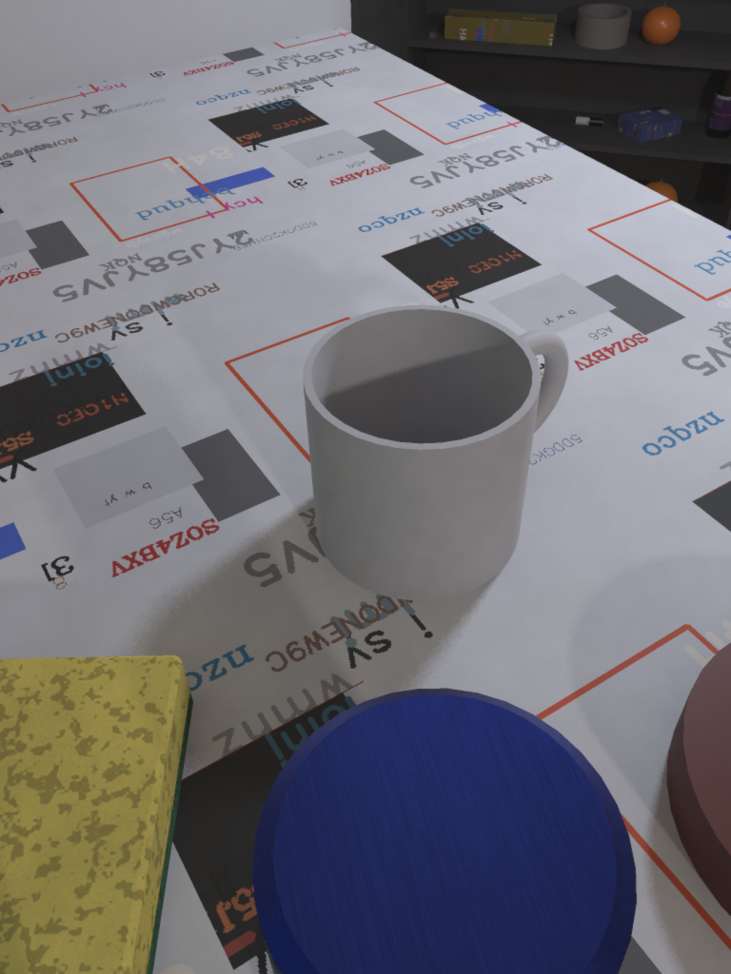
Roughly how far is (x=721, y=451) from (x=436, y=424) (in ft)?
0.427

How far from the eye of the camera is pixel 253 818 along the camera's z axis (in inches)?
11.11

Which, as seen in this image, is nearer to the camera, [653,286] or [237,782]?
[237,782]

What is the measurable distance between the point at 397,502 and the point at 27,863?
156 millimetres

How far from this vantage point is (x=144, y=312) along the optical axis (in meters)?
0.491

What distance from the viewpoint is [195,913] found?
0.262 m

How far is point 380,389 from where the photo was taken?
0.371m

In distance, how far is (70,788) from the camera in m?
0.262

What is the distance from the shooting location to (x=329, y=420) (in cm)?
30.0

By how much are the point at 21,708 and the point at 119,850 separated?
6.1 cm

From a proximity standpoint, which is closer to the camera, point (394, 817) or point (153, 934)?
point (394, 817)

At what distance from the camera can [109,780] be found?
10.38 inches

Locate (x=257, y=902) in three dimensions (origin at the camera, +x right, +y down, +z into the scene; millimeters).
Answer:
(-18, 70, 149)

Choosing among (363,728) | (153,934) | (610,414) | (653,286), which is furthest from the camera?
(653,286)

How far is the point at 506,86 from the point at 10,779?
1774 millimetres

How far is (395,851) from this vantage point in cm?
15.1

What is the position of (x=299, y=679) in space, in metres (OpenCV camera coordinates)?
(-0.024, 0.069, 0.319)

